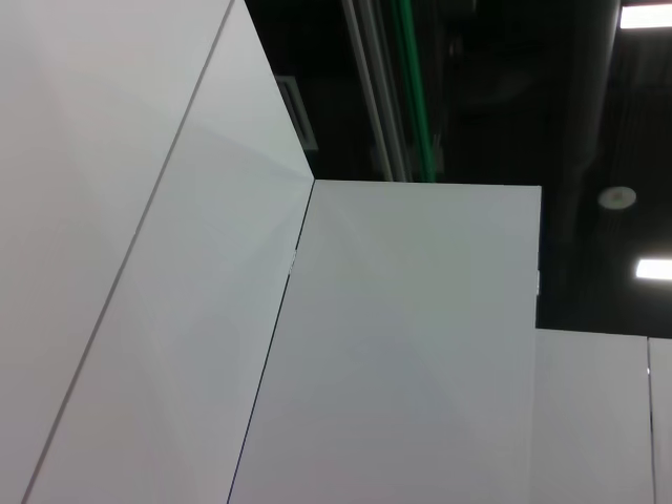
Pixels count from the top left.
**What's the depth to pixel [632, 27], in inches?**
Somewhere near 112.3 inches.

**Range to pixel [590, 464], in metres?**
It's roughly 1.383 metres from the lens.

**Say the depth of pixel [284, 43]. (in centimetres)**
Somewhere near 291.8 centimetres.

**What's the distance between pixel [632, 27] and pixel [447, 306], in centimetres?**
Estimated: 242.4 centimetres.

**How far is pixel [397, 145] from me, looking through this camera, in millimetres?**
3116 millimetres or so.

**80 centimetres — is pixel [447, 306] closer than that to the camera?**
no

